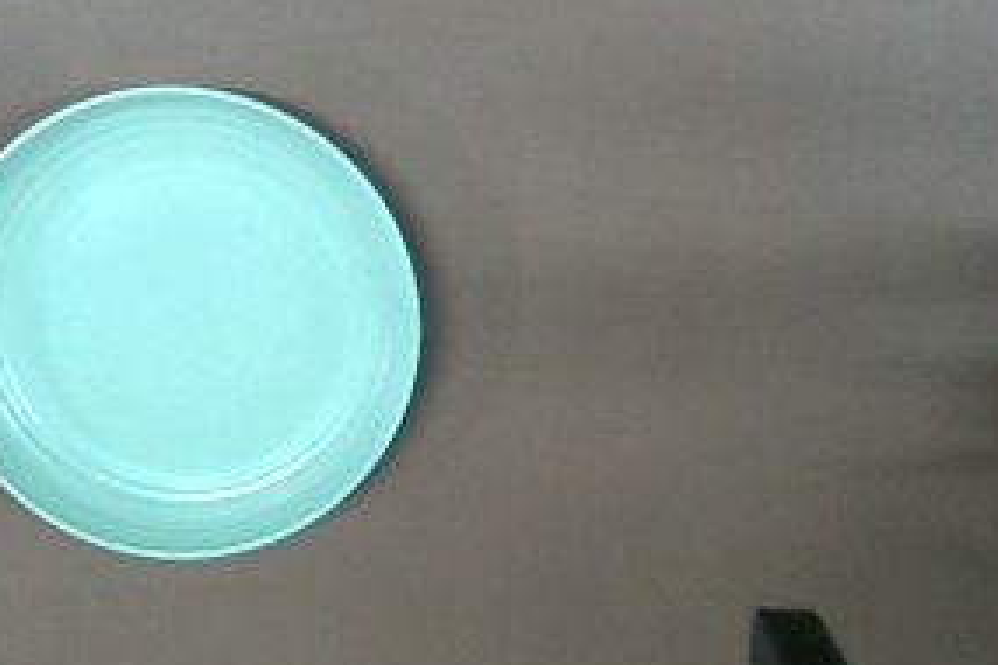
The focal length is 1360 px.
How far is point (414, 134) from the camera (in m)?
0.564
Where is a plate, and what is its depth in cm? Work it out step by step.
Location: (173, 288)
Edges: (175, 89), (175, 558)
Span in the image = 558 - 89 = 469 px
Real span ≈ 19.8 cm
Distance from the camera = focal length × real span / span in the image = 1360 × 19.8 / 469 = 57.4 cm
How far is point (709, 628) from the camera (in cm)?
60.4
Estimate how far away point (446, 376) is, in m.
0.581
